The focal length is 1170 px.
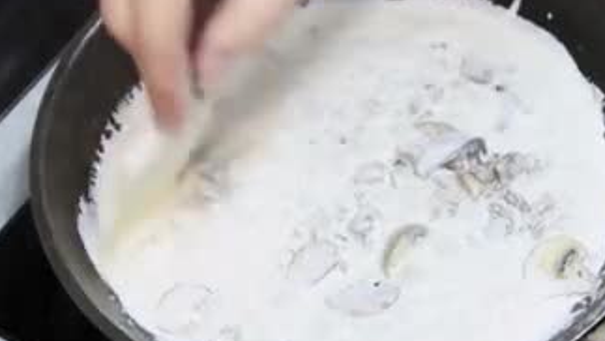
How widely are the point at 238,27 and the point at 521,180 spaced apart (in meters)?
0.22

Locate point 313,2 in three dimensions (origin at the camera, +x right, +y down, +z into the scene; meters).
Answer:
(0.01, -0.12, 0.83)

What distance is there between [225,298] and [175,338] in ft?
0.13

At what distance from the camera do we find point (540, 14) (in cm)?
77

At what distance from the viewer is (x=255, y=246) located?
0.71m

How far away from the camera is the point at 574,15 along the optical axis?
751 mm

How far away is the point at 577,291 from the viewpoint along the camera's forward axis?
2.16ft

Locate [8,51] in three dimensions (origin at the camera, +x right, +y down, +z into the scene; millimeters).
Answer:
(-194, -78, 781)

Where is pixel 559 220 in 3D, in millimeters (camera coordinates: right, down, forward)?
(155, 30, 698)

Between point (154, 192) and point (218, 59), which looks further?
point (154, 192)

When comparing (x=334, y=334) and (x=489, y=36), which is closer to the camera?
(x=334, y=334)

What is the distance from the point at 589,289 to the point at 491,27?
0.72 feet

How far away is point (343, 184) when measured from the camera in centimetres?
74

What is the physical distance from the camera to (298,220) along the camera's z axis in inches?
28.4

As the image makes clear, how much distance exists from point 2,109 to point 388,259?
0.87 ft

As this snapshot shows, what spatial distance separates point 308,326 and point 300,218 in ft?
0.27

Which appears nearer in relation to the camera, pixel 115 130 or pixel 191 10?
pixel 191 10

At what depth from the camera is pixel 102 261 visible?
0.71 metres

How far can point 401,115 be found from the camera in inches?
30.1

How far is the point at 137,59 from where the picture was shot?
2.00 ft

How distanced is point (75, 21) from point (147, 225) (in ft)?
0.52
